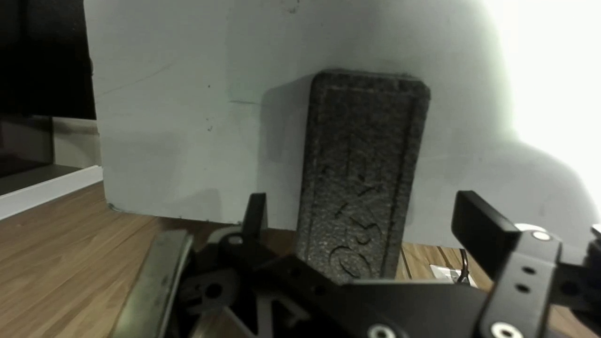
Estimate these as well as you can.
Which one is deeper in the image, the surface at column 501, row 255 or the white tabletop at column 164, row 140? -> the white tabletop at column 164, row 140
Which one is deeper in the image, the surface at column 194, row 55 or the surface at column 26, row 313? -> the surface at column 26, row 313
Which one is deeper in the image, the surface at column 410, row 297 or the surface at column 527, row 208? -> the surface at column 527, row 208
